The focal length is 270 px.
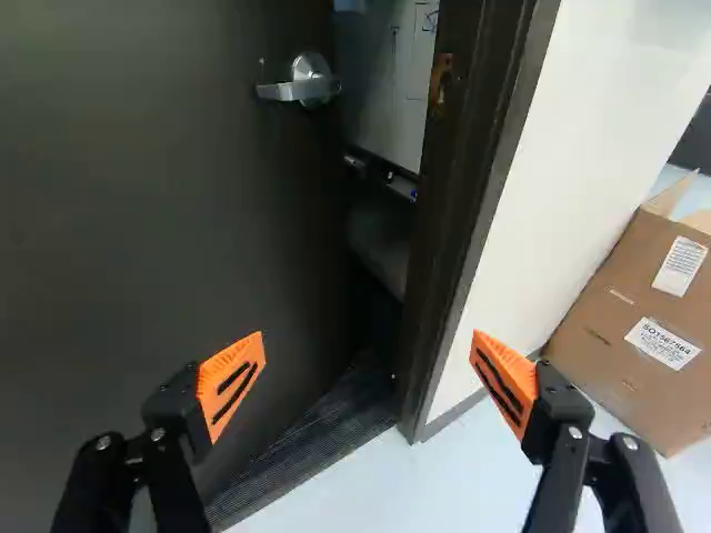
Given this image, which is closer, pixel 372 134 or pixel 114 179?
pixel 114 179

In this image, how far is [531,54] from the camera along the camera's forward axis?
26.5 cm

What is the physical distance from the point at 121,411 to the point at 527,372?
58.1 cm

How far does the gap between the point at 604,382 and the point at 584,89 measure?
1.083 meters

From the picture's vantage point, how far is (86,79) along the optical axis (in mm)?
245

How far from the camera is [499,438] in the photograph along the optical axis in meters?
0.913

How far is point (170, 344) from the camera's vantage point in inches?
16.42

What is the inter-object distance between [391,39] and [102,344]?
1034 millimetres

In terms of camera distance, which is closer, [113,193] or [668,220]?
[113,193]

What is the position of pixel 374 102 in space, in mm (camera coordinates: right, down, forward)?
(37, -644, 975)

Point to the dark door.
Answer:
(146,222)

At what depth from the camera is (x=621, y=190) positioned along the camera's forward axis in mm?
611

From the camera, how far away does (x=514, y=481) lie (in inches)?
32.14

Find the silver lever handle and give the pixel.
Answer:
(298, 84)

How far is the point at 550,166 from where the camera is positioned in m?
0.400

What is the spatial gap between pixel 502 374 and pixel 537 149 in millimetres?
356

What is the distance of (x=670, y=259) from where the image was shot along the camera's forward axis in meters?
0.711

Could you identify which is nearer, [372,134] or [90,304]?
[90,304]

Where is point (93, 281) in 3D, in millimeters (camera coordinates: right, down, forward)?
(-330, 5, 317)
